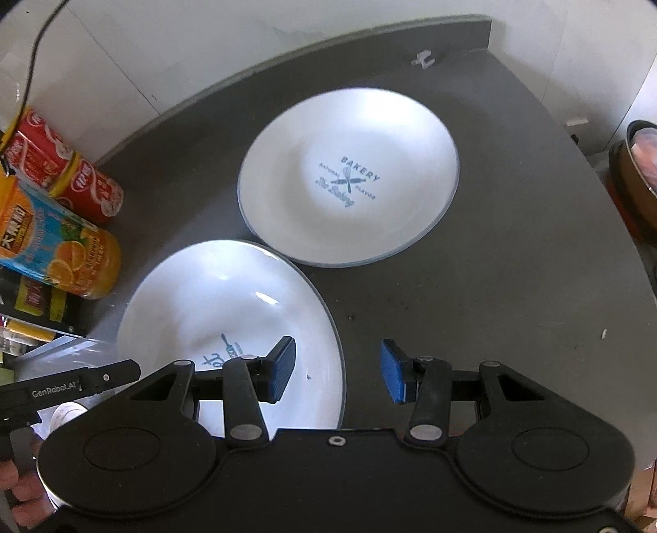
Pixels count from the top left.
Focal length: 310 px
Q: What's the range from the camera to the larger plate seen at x=222, y=312? (in inches) Return JSON.
A: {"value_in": 9.2}
Q: How far away from the viewer does the smaller plate seen at x=349, y=176 sit? (in inches) Return JSON.
A: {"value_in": 9.8}
Q: In terms of depth, which comes first from the camera: the spot at x=512, y=379 or the spot at x=90, y=295? Return JSON.
A: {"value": "spot at x=512, y=379"}
Q: I want to know how far the spot at x=409, y=257 is from the camera. (in inches) Return JSON.
A: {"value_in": 8.8}
Q: Tell me the distance between the camera and the spot at x=263, y=302. (in inches) Return JSON.
A: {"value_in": 8.8}
Q: Tell me the depth offset from the spot at x=464, y=294 to the spot at x=112, y=163. (in inches) Return JSON.
A: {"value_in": 3.7}
Q: How far away does the spot at x=197, y=337 sit from the point where this was shot? (in inches) Return JSON.
A: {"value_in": 9.2}
